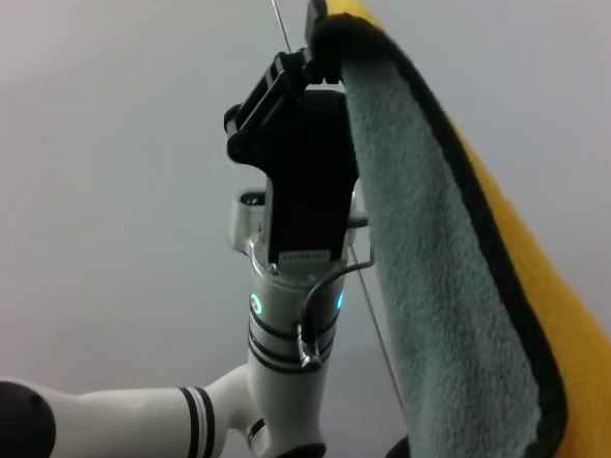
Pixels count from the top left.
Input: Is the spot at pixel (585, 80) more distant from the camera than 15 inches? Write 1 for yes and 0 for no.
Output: 1
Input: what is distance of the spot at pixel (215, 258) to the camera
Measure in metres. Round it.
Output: 0.62 metres or so.
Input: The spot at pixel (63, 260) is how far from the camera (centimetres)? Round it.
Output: It's about 62 centimetres away.
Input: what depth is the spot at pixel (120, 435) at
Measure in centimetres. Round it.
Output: Roughly 41 centimetres.
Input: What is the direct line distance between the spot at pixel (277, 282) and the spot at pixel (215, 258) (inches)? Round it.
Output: 9 inches
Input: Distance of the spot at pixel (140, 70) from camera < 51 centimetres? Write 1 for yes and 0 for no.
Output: 0
